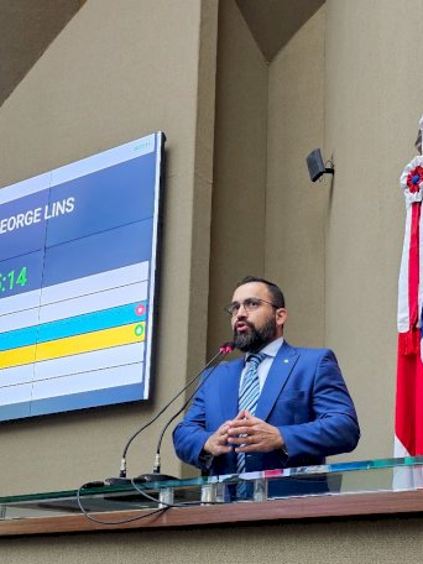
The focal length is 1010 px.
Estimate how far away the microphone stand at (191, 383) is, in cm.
195.3
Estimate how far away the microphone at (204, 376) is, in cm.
201.2
